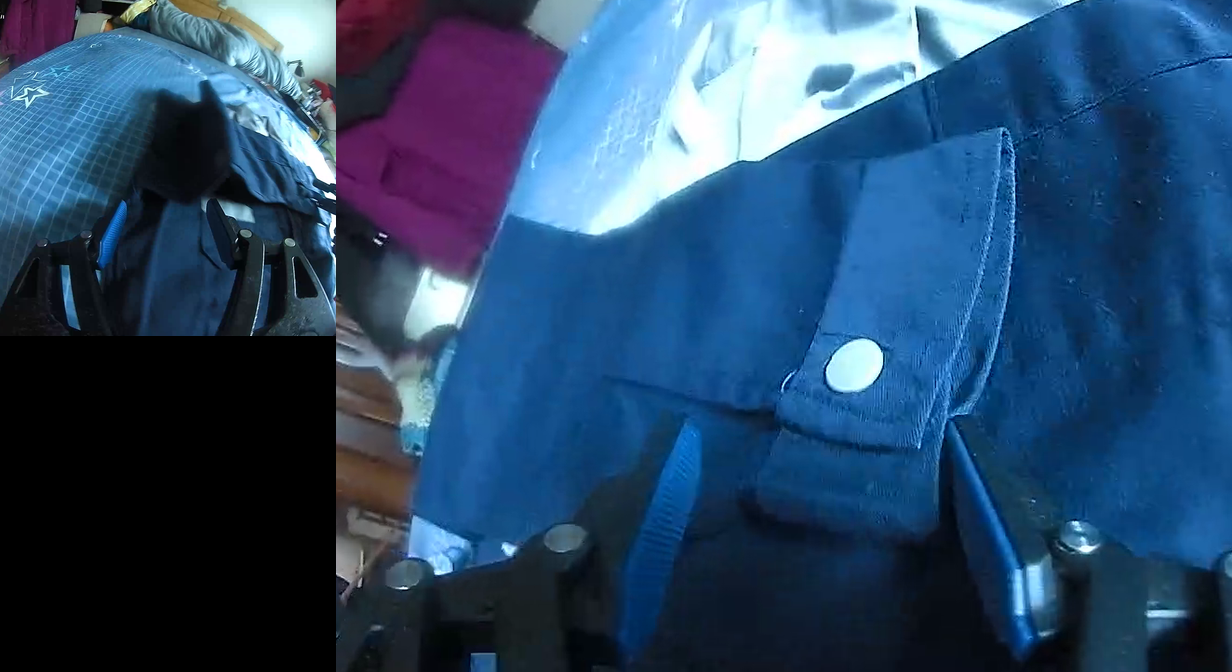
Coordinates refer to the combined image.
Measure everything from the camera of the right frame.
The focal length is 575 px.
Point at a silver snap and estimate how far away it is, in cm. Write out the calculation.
Location: (856, 365)
Endpoints: (832, 389), (878, 344)
Size in the image = √((878 − 832)² + (389 − 344)²) = 64 px
Actual size ≈ 1.5 cm
Depth = focal length × actual size / size in the image = 575 × 1.5 / 64 = 13.5 cm
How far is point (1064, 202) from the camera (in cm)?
12.9
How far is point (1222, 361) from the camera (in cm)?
8.9
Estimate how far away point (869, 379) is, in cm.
13.0
